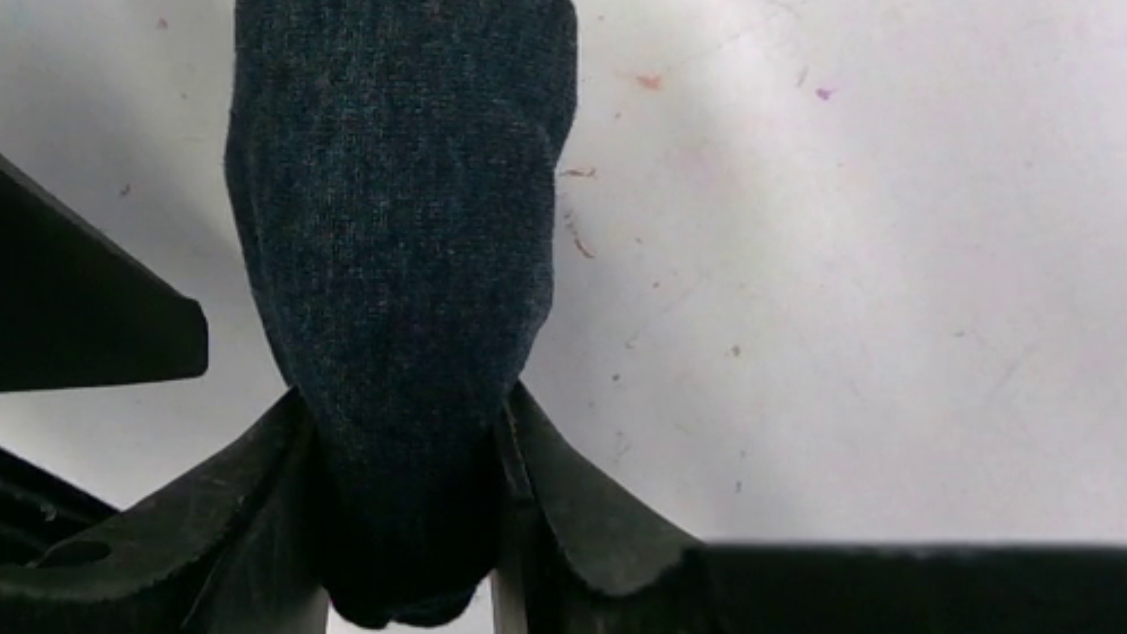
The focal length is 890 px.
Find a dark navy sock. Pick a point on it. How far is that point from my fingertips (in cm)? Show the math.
Where the fingertips would meet: at (411, 385), depth: about 14.9 cm
Dark navy sock: at (403, 109), depth: about 10.3 cm
Forward = object depth - fingertip depth = 10.3 - 14.9 = -4.6 cm
Right of the fingertips: about 0.1 cm
Down from the fingertips: about -3.7 cm
Straight-line distance = sqrt(forward^2 + right^2 + down^2) = sqrt((-4.6)^2 + 0.1^2 + (-3.7)^2) = 5.9 cm
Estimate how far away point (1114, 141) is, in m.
0.21
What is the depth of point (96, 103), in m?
0.22
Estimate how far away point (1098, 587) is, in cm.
3.3
